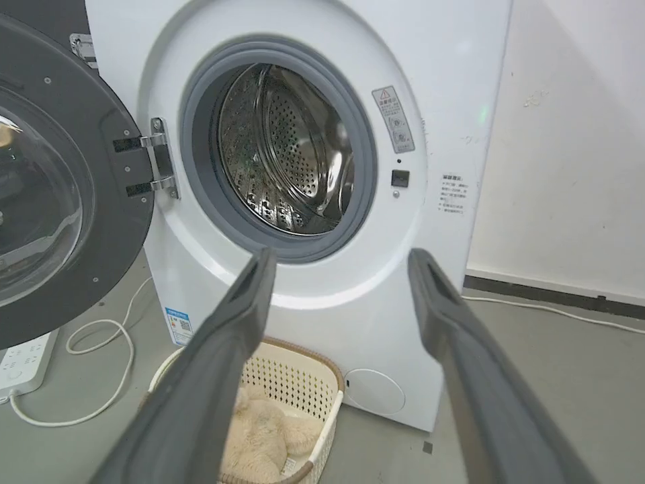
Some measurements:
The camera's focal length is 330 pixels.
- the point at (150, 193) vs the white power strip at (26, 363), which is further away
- Between the point at (150, 193) and the white power strip at (26, 363), the more distant from the lens is the white power strip at (26, 363).
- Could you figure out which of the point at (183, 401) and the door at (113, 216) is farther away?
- Looking at the point at (183, 401) and the door at (113, 216), the one further back is the door at (113, 216).
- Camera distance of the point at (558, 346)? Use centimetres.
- The point at (558, 346) appears at a camera distance of 78.2 cm.
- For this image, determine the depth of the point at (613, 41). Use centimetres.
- The camera depth at the point at (613, 41) is 63.4 cm.
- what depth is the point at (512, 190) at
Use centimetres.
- The camera depth at the point at (512, 190) is 84.0 cm.
